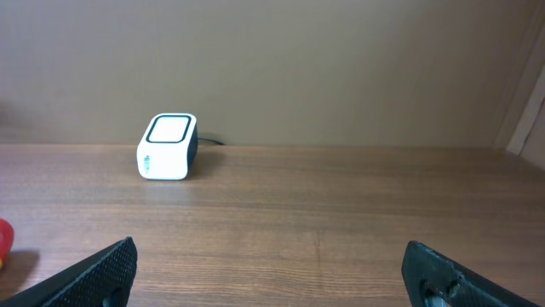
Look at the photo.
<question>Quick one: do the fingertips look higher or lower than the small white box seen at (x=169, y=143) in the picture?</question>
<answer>Lower.</answer>
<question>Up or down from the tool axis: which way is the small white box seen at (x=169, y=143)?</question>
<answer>Down.</answer>
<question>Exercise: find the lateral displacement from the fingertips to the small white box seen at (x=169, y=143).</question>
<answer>0.181 m left.</answer>
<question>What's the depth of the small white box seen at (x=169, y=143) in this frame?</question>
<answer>0.488 m.</answer>
